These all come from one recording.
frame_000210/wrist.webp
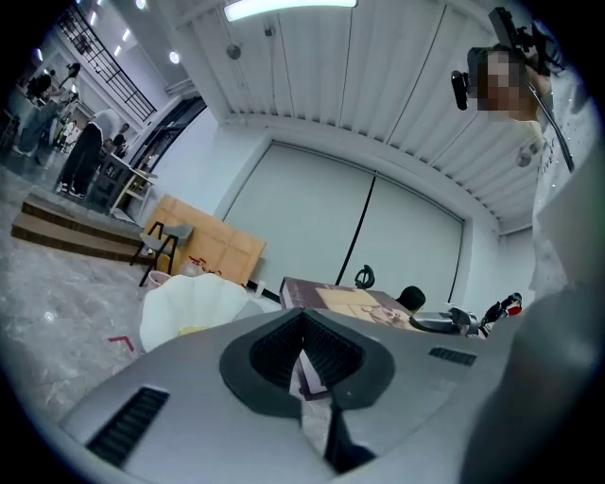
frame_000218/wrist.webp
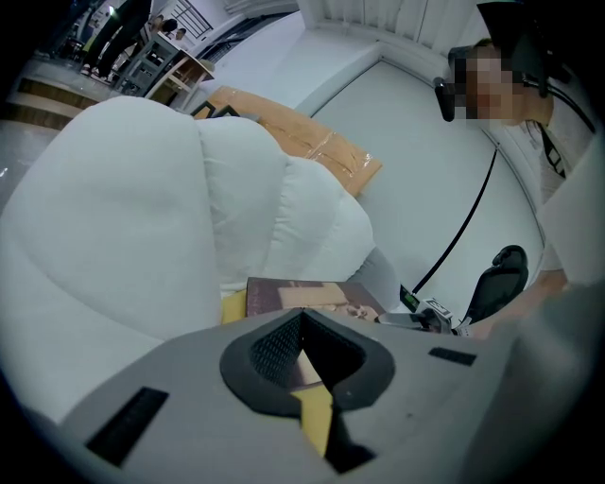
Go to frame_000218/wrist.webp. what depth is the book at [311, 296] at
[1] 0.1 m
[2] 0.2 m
[2] 0.2 m
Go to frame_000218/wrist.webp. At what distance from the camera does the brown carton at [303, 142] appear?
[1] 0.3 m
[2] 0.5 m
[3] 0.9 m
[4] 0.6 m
[3] 0.9 m
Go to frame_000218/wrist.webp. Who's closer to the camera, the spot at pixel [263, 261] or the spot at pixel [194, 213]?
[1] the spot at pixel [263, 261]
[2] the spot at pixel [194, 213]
[2] the spot at pixel [194, 213]
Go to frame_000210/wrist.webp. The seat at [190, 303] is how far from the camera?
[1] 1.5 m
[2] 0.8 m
[2] 0.8 m
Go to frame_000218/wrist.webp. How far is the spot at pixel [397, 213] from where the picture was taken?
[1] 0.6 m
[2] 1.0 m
[2] 1.0 m
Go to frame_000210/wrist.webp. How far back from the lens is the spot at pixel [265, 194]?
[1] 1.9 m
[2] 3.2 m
[1] 1.9 m
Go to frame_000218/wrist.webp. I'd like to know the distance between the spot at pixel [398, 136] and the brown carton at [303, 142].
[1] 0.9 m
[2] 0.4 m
[1] 0.9 m
